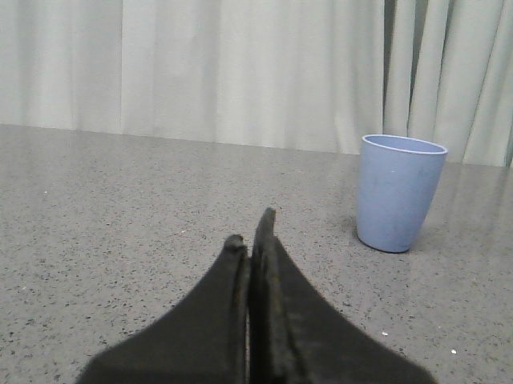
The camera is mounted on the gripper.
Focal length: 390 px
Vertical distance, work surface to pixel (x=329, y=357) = 13 centimetres.
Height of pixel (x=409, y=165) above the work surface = 9 centimetres.
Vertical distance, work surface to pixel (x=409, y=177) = 8 centimetres.
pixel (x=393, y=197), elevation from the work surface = 6 centimetres.
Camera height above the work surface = 17 centimetres.
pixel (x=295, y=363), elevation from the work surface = 13 centimetres.
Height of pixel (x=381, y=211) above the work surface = 4 centimetres.
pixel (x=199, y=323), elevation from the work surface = 13 centimetres.
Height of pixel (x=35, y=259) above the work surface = 0 centimetres.
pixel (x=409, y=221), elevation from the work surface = 4 centimetres.
